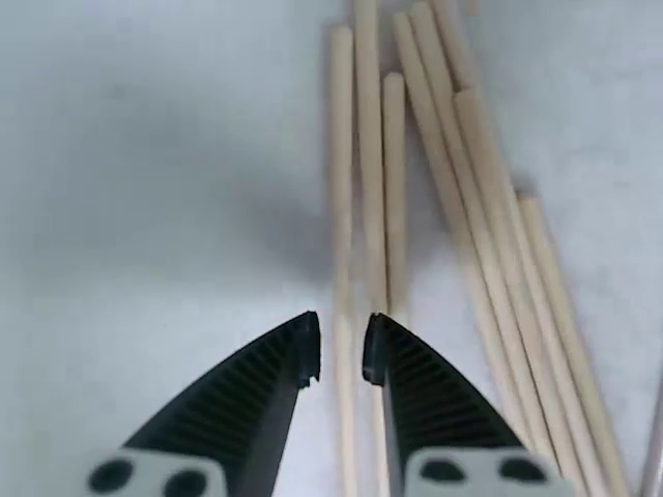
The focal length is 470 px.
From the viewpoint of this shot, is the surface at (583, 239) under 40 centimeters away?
Yep.
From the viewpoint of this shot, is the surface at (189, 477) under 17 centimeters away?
Yep.
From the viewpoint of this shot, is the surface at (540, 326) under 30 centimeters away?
Yep.
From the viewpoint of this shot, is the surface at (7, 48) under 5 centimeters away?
Nope.
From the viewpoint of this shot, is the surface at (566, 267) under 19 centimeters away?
Yep.
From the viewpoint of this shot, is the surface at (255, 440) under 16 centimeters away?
Yep.
